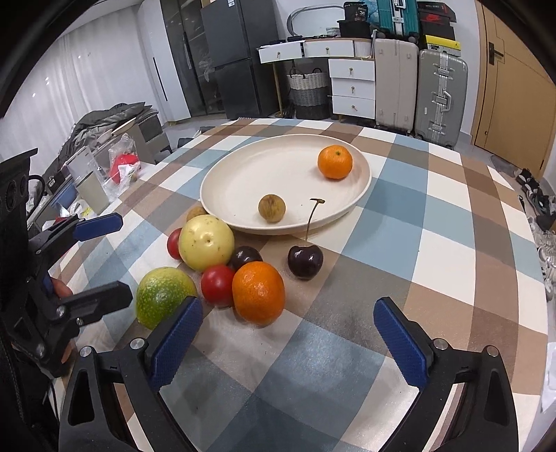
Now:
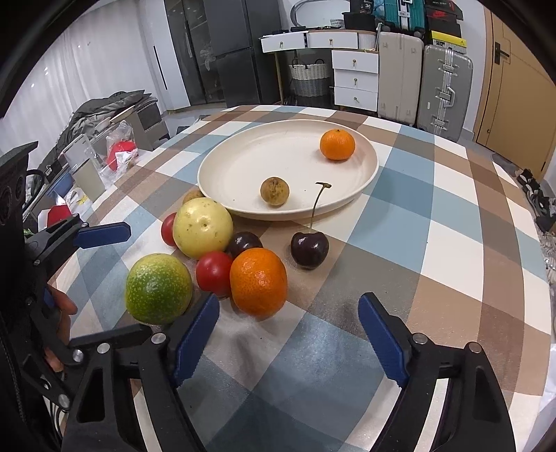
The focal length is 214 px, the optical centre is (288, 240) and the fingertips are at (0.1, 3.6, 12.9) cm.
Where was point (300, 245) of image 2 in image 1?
[296, 257]
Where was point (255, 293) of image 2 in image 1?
[255, 303]
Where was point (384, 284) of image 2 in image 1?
[377, 292]
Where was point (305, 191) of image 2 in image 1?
[302, 205]
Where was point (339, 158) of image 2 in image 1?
[336, 176]
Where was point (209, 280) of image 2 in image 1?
[213, 291]
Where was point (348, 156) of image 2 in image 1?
[345, 175]
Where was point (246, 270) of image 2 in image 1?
[246, 282]
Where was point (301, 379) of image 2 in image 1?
[299, 381]
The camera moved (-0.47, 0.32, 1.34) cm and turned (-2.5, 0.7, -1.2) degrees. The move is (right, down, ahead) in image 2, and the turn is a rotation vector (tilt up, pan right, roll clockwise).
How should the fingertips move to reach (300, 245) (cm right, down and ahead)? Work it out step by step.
In image 1: (296, 257)
Lens distortion: small
With the camera's turn undone = (296, 257) rotated by (2.5, -0.7, 1.2) degrees = (293, 248)
Disparity in x = 293 - 300 = -7 px, too small to triangulate
Estimated depth: about 16.0 cm
Right of the camera = (x - centre x) * depth / focal length = (300 - 288) * 16.0 / 214 = 0.9 cm
Down from the camera = (y - centre y) * depth / focal length = (245 - 240) * 16.0 / 214 = 0.4 cm
Offset = (right, down, depth) - fingertips = (0.9, 0.4, 16.0) - (0.1, 3.6, 12.9) = (0.8, -3.2, 3.1) cm
If I closed now, would that point be between the fingertips? no
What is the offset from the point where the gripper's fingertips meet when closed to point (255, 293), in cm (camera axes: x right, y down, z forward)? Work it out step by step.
In image 1: (255, 303)
Lens distortion: small
With the camera's turn undone = (255, 303) rotated by (2.5, -0.7, 1.2) degrees = (252, 292)
Disparity in x = 252 - 255 = -3 px, too small to triangulate
Estimated depth: about 12.6 cm
Right of the camera = (x - centre x) * depth / focal length = (255 - 288) * 12.6 / 214 = -1.9 cm
Down from the camera = (y - centre y) * depth / focal length = (293 - 240) * 12.6 / 214 = 3.1 cm
Offset = (right, down, depth) - fingertips = (-1.9, 3.1, 12.6) - (0.1, 3.6, 12.9) = (-2.0, -0.5, -0.3) cm
If I closed now, would that point be between the fingertips? maybe
